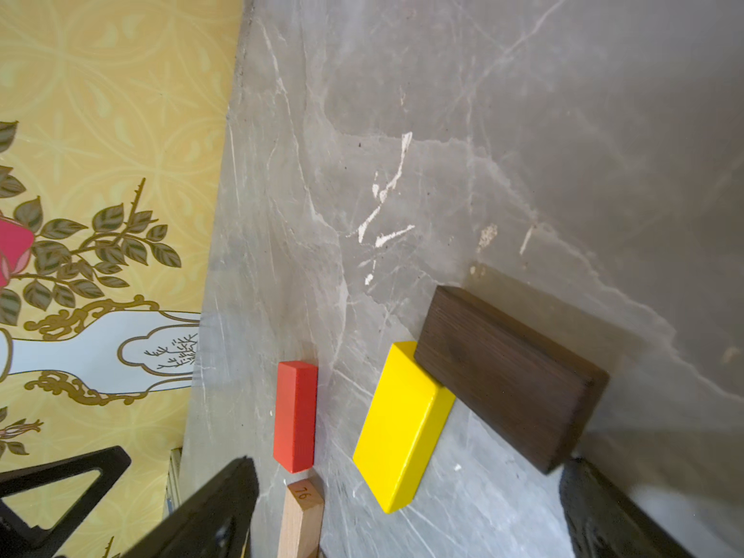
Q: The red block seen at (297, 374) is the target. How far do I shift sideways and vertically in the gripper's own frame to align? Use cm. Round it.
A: Move 6 centimeters left and 4 centimeters down.
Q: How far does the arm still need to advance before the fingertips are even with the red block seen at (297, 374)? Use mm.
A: Something like 89 millimeters.
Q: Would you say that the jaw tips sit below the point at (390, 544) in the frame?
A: No.
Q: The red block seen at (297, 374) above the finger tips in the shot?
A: Yes.
